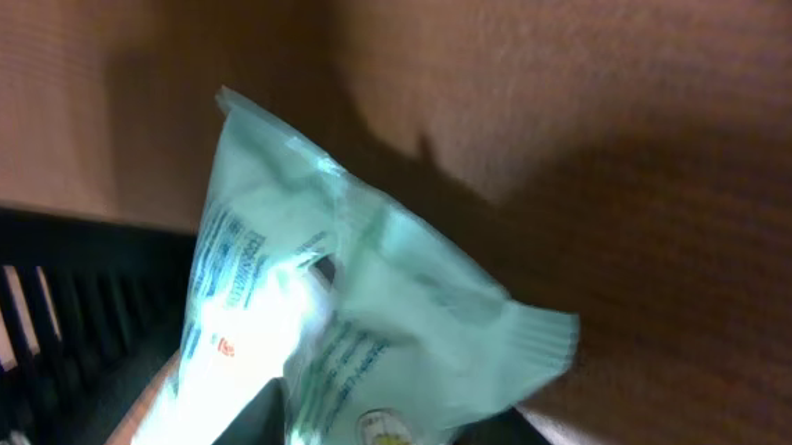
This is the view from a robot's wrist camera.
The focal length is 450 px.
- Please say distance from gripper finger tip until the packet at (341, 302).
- 2.5 centimetres.
